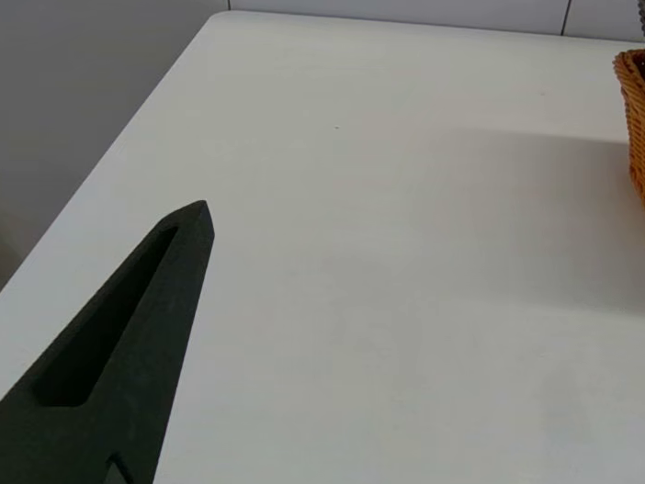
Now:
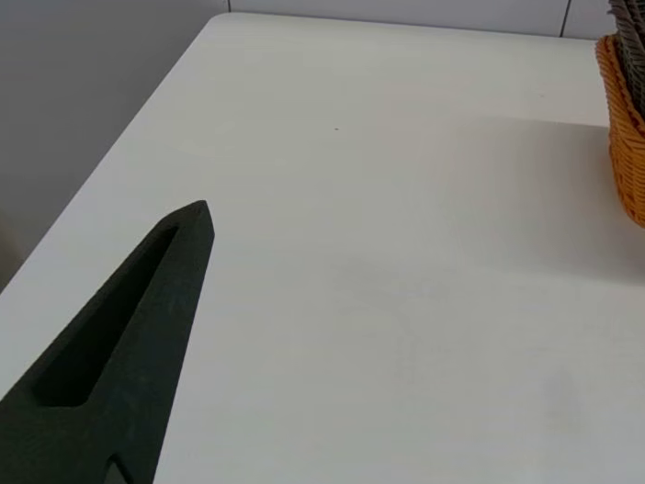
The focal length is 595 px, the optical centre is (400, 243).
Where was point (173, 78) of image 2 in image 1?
[172, 77]
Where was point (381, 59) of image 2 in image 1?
[382, 58]
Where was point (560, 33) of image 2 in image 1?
[562, 31]
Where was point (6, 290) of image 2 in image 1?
[5, 290]
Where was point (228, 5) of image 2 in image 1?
[228, 4]
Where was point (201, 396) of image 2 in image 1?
[201, 396]
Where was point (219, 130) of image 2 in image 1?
[218, 129]
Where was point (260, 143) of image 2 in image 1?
[260, 142]
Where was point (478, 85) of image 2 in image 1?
[478, 84]
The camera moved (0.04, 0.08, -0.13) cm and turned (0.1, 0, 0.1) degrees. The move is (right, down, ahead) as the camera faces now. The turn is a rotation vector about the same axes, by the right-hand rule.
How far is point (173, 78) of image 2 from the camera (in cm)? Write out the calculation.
Same point in image 1: (172, 77)
Lens distortion: small
Corrected for the turn = (172, 77) rotated by (-0.1, 0, -0.1) degrees = (172, 79)
Disparity in x = 172 - 173 = -1 px, too small to triangulate
Estimated depth ~ 56.8 cm
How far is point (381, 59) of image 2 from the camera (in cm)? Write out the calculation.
Same point in image 1: (382, 58)
Lens distortion: small
Corrected for the turn = (382, 58) rotated by (-0.1, 0, -0.1) degrees = (382, 59)
Disparity in x = 382 - 381 = 1 px, too small to triangulate
Estimated depth ~ 63.4 cm
